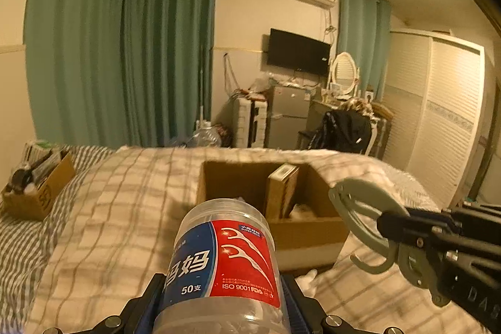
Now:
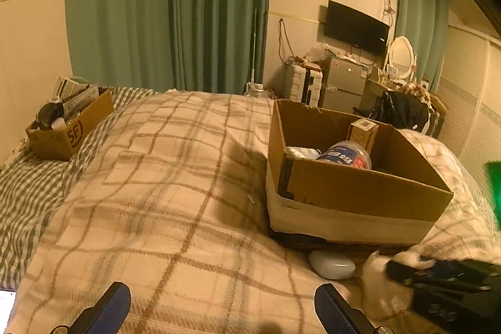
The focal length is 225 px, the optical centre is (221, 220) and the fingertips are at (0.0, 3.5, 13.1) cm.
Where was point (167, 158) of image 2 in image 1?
[122, 222]
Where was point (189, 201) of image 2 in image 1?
[139, 258]
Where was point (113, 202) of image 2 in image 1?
[88, 263]
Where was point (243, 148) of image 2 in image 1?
[181, 204]
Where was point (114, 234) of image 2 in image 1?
[92, 286]
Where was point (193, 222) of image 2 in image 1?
[143, 273]
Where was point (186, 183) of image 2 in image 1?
[137, 244]
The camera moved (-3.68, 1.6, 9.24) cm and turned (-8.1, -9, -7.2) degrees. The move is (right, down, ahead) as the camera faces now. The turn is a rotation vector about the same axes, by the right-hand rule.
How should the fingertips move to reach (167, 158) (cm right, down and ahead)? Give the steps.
Match in image 1: (122, 222)
Lens distortion: too large to triangulate
Estimated depth ≈ 26.8 cm
Right of the camera ≈ -6.7 cm
Down from the camera ≈ -7.8 cm
From the fingertips = (right, down, depth) − fingertips = (-6.7, -7.8, 26.8) − (0.0, 3.5, 13.1) = (-6.7, -11.3, 13.7) cm
Would the fingertips close on that exact spot? no
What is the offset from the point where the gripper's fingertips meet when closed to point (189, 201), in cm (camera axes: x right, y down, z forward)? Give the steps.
Match in image 1: (139, 258)
Lens distortion: too large to triangulate
Estimated depth ≈ 21.0 cm
Right of the camera = (x − centre x) × depth ÷ focal length = (189 − 221) × 21.0 ÷ 225 = -3.0 cm
Down from the camera = (y − centre y) × depth ÷ focal length = (201 − 220) × 21.0 ÷ 225 = -1.8 cm
From the fingertips = (right, down, depth) − fingertips = (-3.0, -1.8, 21.0) − (0.0, 3.5, 13.1) = (-3.0, -5.3, 7.9) cm
Would the fingertips close on that exact spot? no
